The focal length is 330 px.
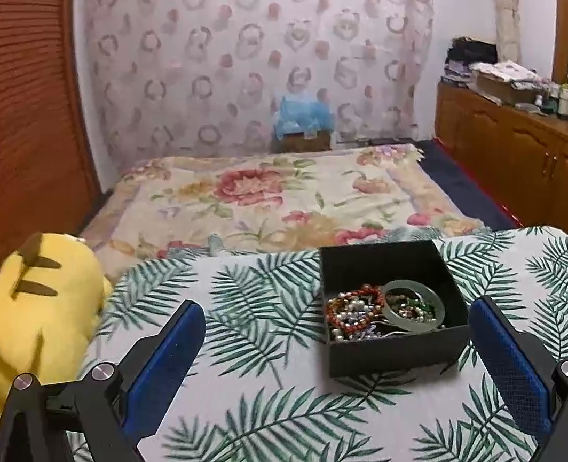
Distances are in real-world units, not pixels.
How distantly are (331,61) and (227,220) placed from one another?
56.22 inches

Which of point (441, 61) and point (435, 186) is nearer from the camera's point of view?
point (435, 186)

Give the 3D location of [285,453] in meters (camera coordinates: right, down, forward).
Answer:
(-0.006, 0.177, 0.220)

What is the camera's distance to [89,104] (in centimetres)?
182.1

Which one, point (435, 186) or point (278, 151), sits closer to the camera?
point (435, 186)

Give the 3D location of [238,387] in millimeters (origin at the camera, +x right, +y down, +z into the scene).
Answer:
(-46, 143, 276)

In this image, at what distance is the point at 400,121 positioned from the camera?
2.09m

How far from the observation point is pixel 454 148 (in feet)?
6.45

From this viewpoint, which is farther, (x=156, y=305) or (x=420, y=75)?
(x=420, y=75)

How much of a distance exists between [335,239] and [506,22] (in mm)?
1902

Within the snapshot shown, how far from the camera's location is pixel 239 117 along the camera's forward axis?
6.715 ft

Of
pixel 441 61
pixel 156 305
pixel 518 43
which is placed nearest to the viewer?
pixel 156 305

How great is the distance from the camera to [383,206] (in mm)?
1052

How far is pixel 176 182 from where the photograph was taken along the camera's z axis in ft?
4.17

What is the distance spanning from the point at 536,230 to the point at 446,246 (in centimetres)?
17.8

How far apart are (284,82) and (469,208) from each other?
145.9 centimetres

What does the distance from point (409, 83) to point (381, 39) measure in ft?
1.22

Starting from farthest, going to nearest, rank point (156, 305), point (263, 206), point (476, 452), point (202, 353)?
1. point (263, 206)
2. point (156, 305)
3. point (202, 353)
4. point (476, 452)

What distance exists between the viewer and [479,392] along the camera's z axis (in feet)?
0.76

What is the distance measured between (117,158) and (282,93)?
4.082ft

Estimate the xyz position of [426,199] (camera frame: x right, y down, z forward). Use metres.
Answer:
(0.500, -0.110, 1.080)

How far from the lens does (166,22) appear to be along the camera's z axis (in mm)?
1649

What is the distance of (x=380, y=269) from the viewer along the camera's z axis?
352 mm
